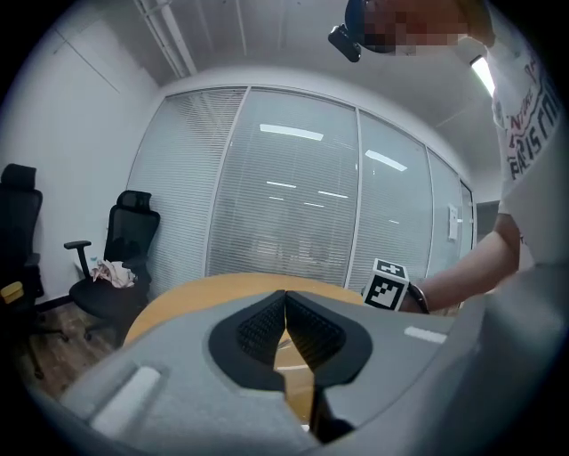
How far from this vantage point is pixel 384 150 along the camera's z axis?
1.069 m

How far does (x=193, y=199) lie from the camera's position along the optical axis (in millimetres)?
937

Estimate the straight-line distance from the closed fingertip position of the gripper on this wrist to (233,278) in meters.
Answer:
0.696

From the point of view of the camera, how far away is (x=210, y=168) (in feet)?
3.128

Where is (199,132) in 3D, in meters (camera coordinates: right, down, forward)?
(-0.775, -0.851, 0.951)

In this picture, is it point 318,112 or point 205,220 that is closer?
point 205,220

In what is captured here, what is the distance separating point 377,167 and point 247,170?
1.157 m

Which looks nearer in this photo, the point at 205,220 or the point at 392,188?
the point at 205,220

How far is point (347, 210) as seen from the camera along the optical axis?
3.332 feet

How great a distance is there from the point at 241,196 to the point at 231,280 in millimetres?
595

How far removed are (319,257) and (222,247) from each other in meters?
0.734

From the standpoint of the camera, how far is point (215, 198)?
0.940 metres

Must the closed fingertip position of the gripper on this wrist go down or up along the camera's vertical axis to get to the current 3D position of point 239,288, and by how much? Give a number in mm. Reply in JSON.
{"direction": "down", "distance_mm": 245}

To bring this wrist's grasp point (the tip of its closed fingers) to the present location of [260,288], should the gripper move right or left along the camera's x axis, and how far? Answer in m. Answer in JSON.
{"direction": "left", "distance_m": 0.130}

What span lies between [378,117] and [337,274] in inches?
68.35

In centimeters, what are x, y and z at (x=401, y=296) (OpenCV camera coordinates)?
(18.1, 11.0, 15.6)

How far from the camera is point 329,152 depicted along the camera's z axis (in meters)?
1.025

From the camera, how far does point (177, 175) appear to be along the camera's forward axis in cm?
92.9

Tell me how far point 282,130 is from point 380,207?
109.1cm

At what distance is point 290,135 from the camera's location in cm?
100.8

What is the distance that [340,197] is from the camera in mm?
1015

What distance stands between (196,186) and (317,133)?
1116 mm

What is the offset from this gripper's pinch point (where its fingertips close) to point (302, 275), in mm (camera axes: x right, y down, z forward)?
(126, 323, 863)

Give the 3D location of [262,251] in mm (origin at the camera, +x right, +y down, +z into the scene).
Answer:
(-162, 188, 961)
